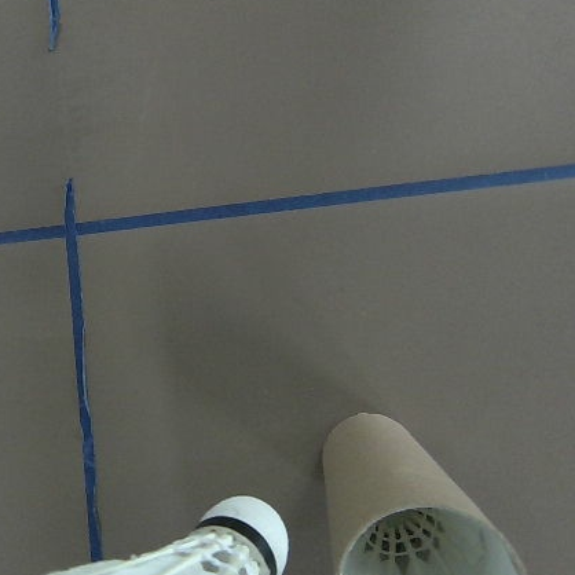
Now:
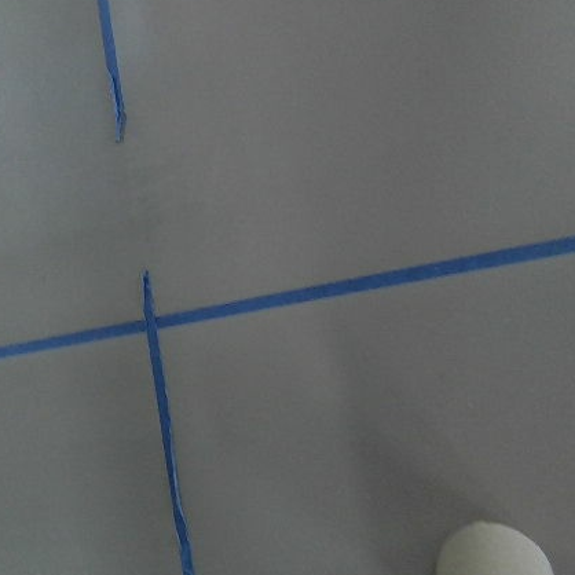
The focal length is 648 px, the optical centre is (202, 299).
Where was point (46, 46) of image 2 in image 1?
out of view
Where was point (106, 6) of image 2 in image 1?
out of view
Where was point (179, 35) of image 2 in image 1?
out of view
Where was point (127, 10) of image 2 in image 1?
out of view
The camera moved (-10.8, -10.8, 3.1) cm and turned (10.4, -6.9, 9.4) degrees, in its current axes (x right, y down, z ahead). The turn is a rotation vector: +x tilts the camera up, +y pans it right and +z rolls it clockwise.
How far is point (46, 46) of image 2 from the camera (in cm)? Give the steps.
In image 1: out of view, so can't triangulate
Depth by eye: about 50.2 cm
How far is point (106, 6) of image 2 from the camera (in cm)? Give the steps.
In image 1: out of view, so can't triangulate
Depth by eye: about 48.6 cm
